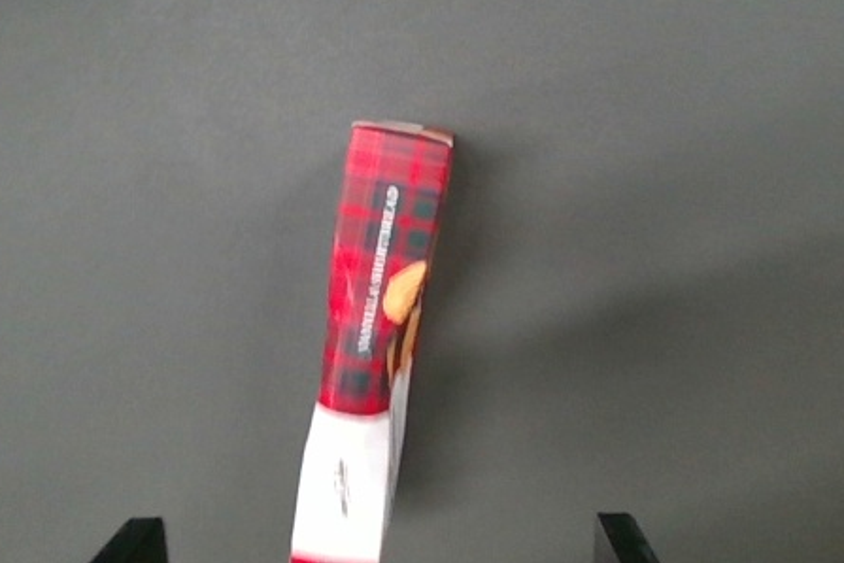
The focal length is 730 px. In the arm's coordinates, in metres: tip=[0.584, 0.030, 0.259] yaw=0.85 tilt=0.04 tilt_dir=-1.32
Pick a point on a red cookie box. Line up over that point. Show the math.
Red cookie box: pixel (372, 335)
Spot straight below the gripper: (408, 336)
Offset right in the image ~ -0.013 m
Offset up in the image ~ 0.003 m
Image right, in the arm's axes = (cos(yaw), sin(yaw)) = (cos(0.85), sin(0.85)) = (0.660, 0.751)
Image up, in the arm's axes = (-sin(yaw), cos(yaw)) = (-0.751, 0.660)
Move = offset right * image right + offset up * image up = -0.013 * (0.660, 0.751) + 0.003 * (-0.751, 0.660) = (-0.011, -0.008) m
Goal = tip + move = (0.584, 0.030) + (-0.011, -0.008) = (0.573, 0.022) m
Distance to move = sqrt((-0.011)**2 + (-0.008)**2) = 0.014 m
Lined up already (within 0.02 m)? 0.014 < 0.02, so yes
